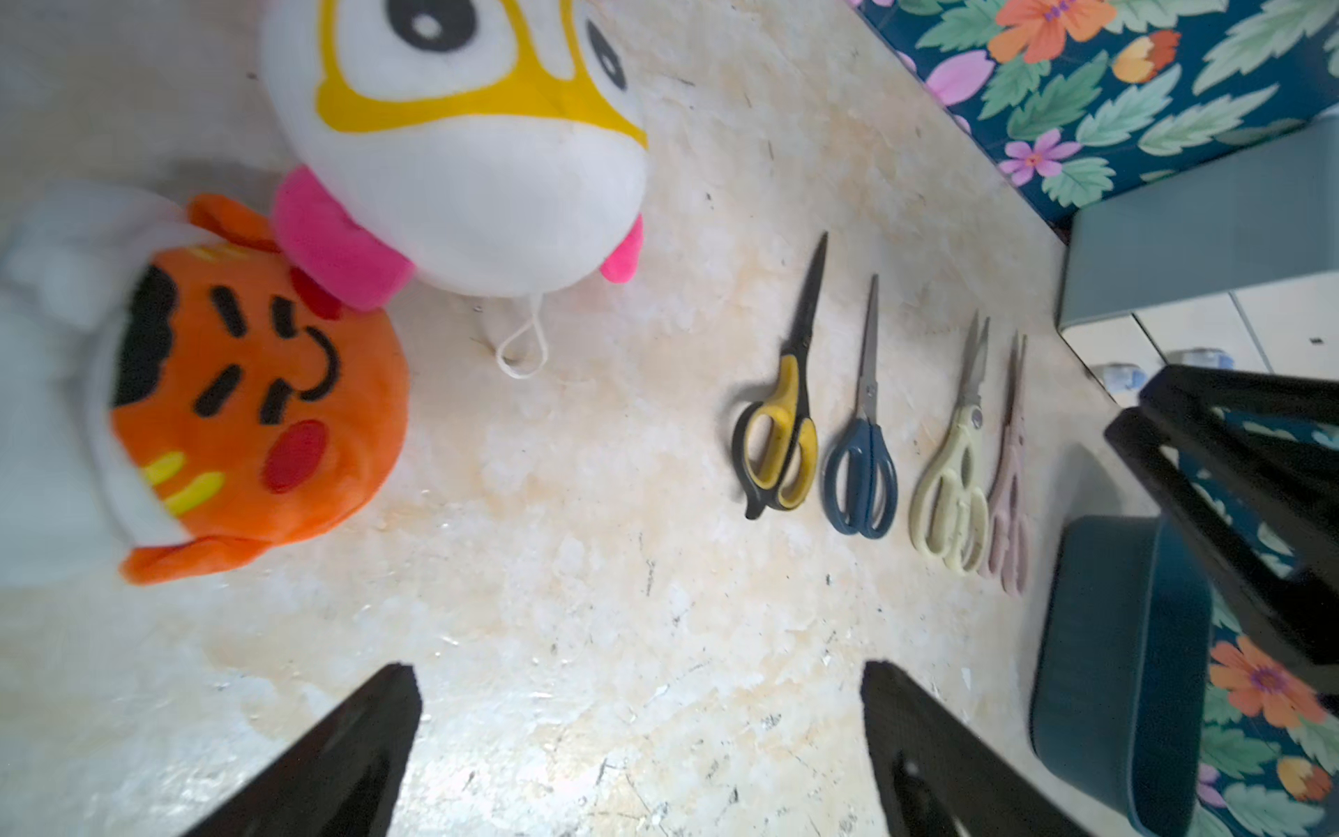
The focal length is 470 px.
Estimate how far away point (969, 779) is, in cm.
6.7
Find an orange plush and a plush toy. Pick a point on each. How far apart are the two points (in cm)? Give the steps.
Orange plush: pixel (262, 379), depth ≈ 12.1 cm
Plush toy: pixel (206, 399), depth ≈ 11.4 cm
Gap across the image ≈ 1.0 cm
Depth gap = 12.1 - 11.4 = 0.7 cm
Distance = sqrt(gap across the image^2 + depth gap^2) = sqrt(1.0^2 + 0.7^2) = 1.2 cm
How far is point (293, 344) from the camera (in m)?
0.126
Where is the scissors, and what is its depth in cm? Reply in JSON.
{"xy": [862, 446], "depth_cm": 30.2}
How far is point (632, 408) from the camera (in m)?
0.235
